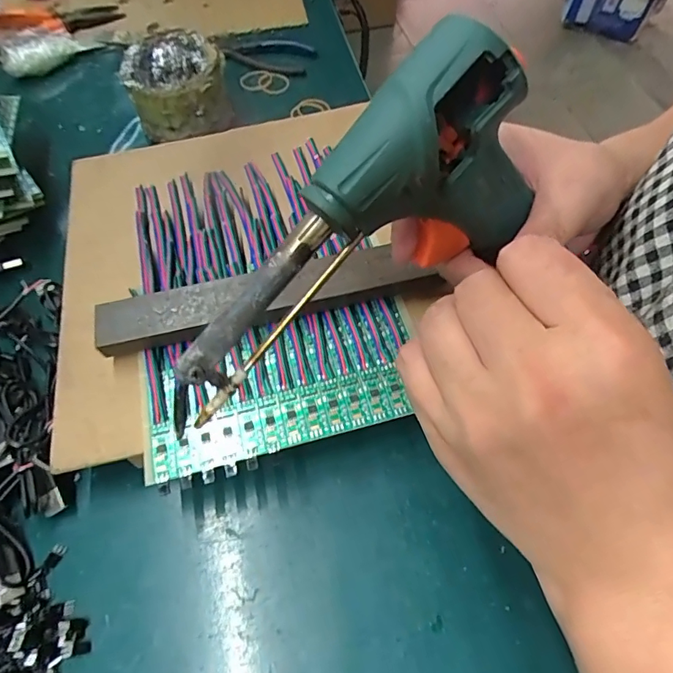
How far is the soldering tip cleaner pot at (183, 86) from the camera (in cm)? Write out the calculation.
Opposite edges: (121, 81), (225, 81)
Physical span ≈ 9.1 cm
Apparent span = 225 - 121 = 104 px
Focal length ≈ 480 px
Depth = focal length * physical span / apparent span = 480 * 9.1 / 104 = 42.0 cm
